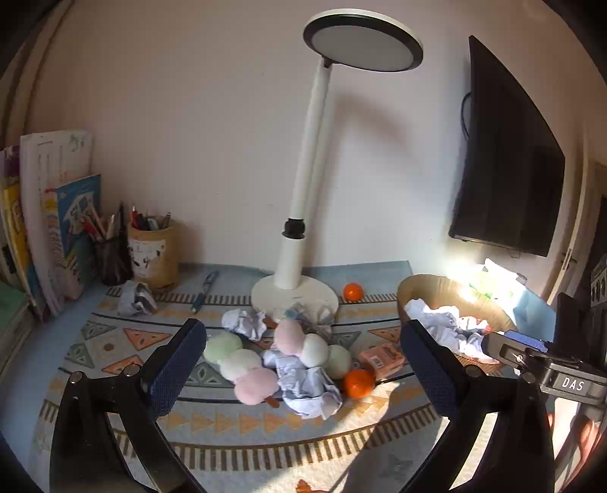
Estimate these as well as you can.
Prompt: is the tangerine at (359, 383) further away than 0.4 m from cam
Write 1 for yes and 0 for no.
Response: 0

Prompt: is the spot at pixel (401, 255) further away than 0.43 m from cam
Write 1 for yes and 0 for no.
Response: 1

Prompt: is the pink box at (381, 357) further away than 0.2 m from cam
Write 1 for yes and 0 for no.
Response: 1

